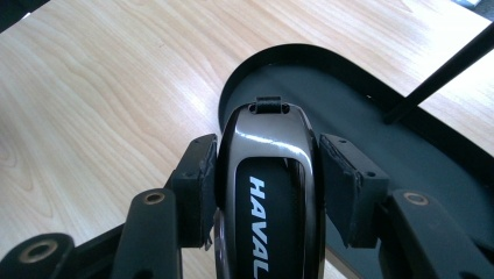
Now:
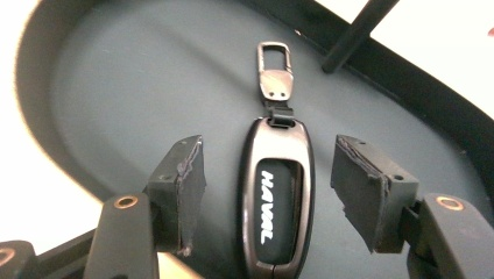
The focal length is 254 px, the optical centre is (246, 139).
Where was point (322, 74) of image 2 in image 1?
[383, 125]
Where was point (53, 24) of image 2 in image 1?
[230, 86]
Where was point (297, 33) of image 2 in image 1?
[368, 97]
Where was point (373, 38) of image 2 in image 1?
[419, 107]
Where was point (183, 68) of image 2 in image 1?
hidden
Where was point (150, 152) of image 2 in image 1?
hidden
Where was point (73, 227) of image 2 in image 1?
hidden
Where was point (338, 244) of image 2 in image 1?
hidden
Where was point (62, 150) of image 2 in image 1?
hidden
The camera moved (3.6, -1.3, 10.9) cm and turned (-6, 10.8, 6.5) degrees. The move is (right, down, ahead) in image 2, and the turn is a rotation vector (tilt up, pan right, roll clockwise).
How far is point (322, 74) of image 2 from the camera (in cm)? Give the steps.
Same point in image 1: (383, 125)
Lens distortion: small
With the camera's turn undone = (383, 125) rotated by (6, -10.8, -6.5) degrees = (324, 88)
Parallax in y = 88 - 74 = 14 px
Pixels from centre = 88 - 139 = -51 px
Depth = (focal length · move down - pixels from centre · move ahead) / parallax = (254 · (-1.3) - (-51) · 10.9) / 14 = (-330.2 - (-555.9)) / 14 = 225.7 / 14 = 16.1 cm
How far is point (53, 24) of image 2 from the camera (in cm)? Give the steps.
Same point in image 1: (230, 86)
Lens distortion: small
With the camera's turn undone = (230, 86) rotated by (6, -10.8, -6.5) degrees = (172, 60)
Parallax in x = 172 - 53 = 119 px
Pixels from centre = 172 - 246 = -74 px
Depth = (focal length · move right - pixels from centre · move ahead) / parallax = (254 · 3.6 - (-74) · 10.9) / 119 = (914.4 - (-806.6)) / 119 = 1721 / 119 = 14.5 cm
